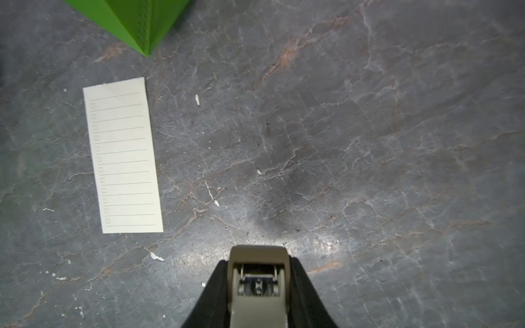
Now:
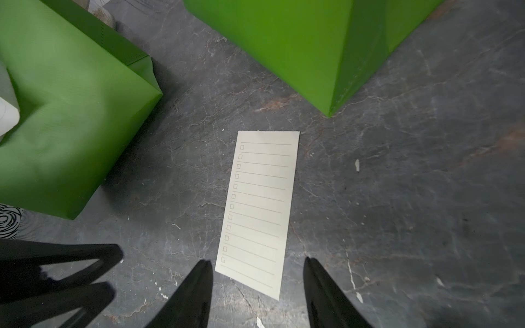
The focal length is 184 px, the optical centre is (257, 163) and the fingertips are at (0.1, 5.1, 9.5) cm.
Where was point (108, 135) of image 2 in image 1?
out of view
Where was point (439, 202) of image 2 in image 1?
[252, 115]
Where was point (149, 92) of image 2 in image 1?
out of view
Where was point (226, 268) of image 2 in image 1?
[113, 226]
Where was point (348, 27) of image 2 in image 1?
out of view
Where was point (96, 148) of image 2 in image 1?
out of view
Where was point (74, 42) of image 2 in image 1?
out of view
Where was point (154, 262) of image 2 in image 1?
[37, 254]
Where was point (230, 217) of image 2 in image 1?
[103, 180]
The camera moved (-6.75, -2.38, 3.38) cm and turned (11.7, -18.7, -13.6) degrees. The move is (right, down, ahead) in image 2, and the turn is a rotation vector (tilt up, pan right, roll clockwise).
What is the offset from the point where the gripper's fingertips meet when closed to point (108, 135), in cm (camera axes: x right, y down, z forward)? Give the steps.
In image 1: out of view, so can't triangulate
Depth by eye ≈ 23.7 cm
Right of the camera ≈ -19.1 cm
Down from the camera ≈ -3.3 cm
Offset = (right, down, depth) − fingertips = (-19.1, -3.3, 23.7) − (0.1, 5.1, 9.5) = (-19.2, -8.4, 14.2) cm
Between the fingers? no
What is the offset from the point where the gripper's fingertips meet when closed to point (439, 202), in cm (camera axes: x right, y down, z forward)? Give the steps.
In image 1: (252, 115)
Lens distortion: small
With the camera's turn undone = (252, 115) rotated by (-11.7, 18.7, 13.6) degrees = (320, 160)
Parallax in x = 320 − 439 = -119 px
Pixels from centre = 320 − 257 = 63 px
Depth = (focal length × move right − pixels from centre × move ahead) / parallax = (184 × (-6.75) − 63 × 3.38) / (-119) = (-1242 − 212.94) / (-119) = -1454.94 / (-119) = 12.2 cm
Right of the camera ≈ 12.2 cm
Down from the camera ≈ 2.4 cm
Offset = (right, down, depth) − fingertips = (12.2, 2.4, 12.2) − (0.1, 5.1, 9.5) = (12.1, -2.7, 2.7) cm
Between the fingers? no
